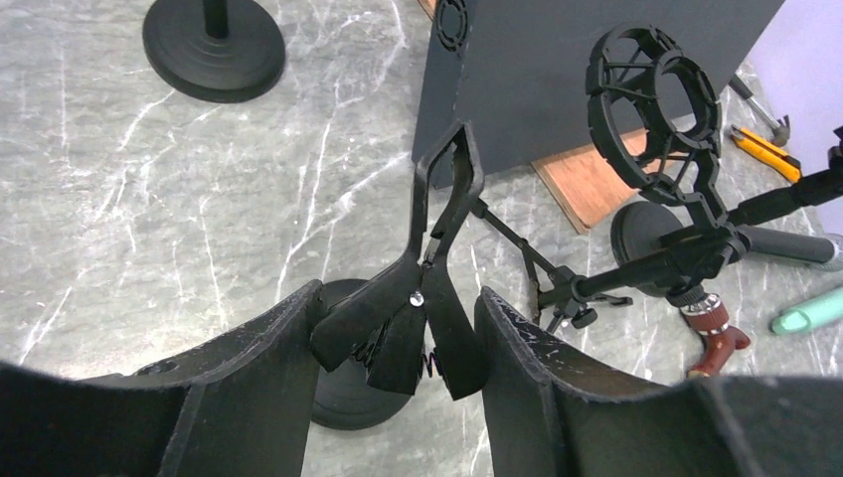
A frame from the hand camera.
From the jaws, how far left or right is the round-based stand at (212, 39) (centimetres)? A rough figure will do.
17 cm to the left
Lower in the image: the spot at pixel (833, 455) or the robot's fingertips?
the spot at pixel (833, 455)
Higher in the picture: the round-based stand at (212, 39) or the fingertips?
the round-based stand at (212, 39)
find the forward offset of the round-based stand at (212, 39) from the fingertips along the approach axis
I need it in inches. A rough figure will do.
10 in
